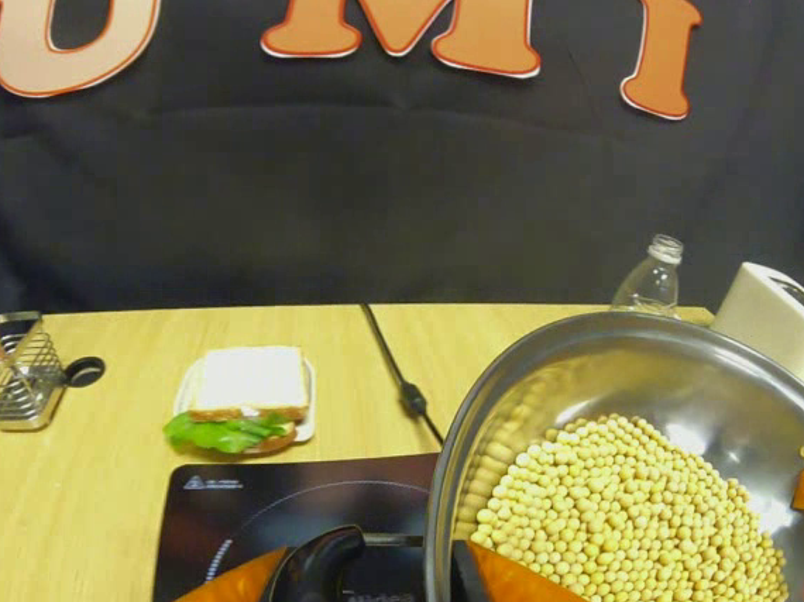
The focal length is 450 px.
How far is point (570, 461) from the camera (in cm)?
17.7
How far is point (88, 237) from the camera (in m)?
0.526
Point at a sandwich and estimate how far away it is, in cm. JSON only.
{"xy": [243, 412], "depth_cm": 38.4}
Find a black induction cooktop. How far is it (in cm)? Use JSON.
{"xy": [243, 508], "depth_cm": 29.1}
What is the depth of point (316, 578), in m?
0.113
